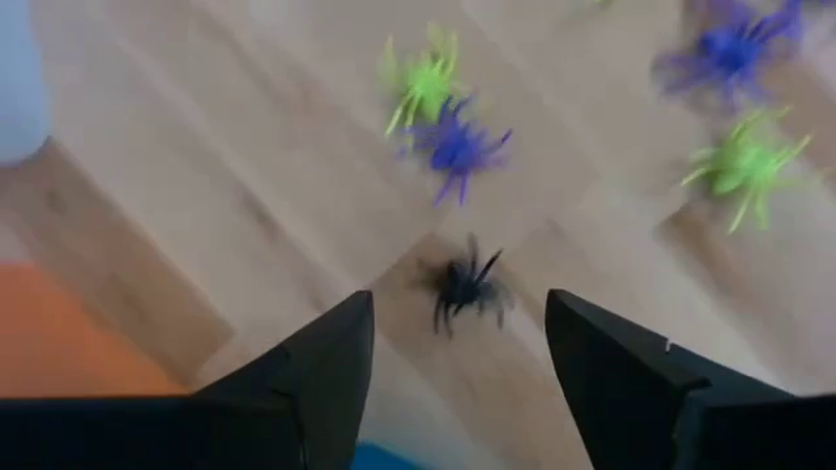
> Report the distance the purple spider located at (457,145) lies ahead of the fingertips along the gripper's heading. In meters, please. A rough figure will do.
~0.04 meters
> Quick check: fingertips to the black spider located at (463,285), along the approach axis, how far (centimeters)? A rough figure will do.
~3 centimeters
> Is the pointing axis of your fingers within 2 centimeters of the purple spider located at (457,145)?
nope
